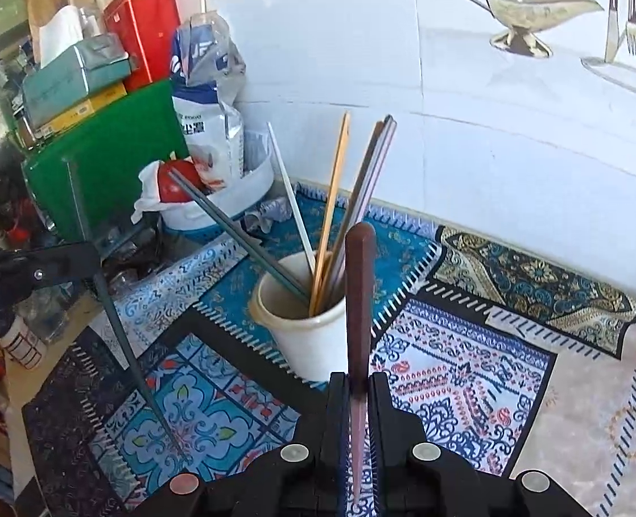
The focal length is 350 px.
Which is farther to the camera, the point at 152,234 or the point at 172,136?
the point at 172,136

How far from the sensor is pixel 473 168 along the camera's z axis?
0.333 m

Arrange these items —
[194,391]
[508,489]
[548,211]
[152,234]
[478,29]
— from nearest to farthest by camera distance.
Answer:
[508,489], [478,29], [548,211], [194,391], [152,234]

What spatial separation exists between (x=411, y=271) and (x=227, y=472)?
0.296m

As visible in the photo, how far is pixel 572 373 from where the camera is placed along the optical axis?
260 mm

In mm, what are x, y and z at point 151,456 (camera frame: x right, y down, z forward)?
(-174, 192, 284)

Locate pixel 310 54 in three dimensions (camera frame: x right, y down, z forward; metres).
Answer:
(-0.015, -0.249, 0.378)

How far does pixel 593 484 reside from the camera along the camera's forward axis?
177mm

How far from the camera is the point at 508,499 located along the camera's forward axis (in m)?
0.054

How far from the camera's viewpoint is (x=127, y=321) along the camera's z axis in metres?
0.442

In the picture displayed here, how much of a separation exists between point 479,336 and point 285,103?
0.385 meters

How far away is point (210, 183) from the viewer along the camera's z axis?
44.6 cm

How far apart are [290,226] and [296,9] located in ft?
1.005

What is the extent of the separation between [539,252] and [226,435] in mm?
372

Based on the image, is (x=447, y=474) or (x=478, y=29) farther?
(x=478, y=29)

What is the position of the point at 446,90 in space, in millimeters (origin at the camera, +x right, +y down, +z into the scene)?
(120, -168, 300)

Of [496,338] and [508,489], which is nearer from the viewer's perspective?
[508,489]

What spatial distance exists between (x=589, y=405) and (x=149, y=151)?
680 millimetres

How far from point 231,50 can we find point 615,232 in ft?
1.609

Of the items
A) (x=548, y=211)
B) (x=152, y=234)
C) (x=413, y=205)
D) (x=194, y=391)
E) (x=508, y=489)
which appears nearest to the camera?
(x=508, y=489)

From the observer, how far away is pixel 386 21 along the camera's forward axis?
291 mm

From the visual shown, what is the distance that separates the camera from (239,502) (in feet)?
0.182

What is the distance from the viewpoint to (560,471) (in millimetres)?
198
